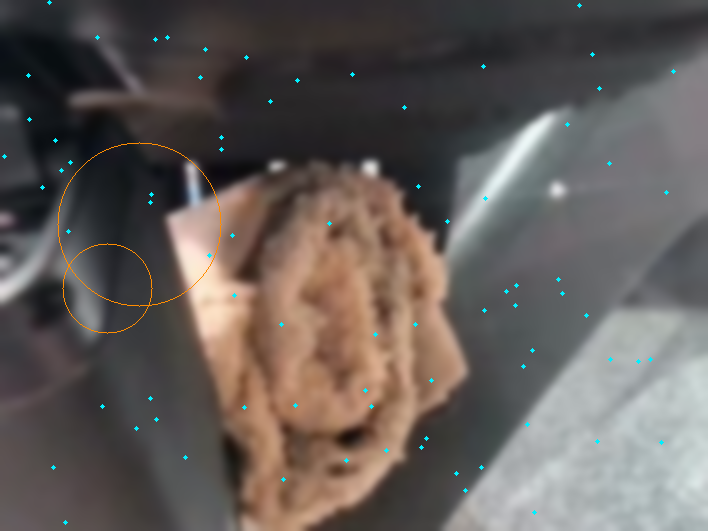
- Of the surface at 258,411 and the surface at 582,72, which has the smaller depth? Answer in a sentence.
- Pretty sure it's the surface at 582,72.
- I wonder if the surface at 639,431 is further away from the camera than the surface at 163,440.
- Yes
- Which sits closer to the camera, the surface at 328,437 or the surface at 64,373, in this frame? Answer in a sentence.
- The surface at 64,373 is in front.
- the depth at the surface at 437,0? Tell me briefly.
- 5.5 centimeters from the camera.
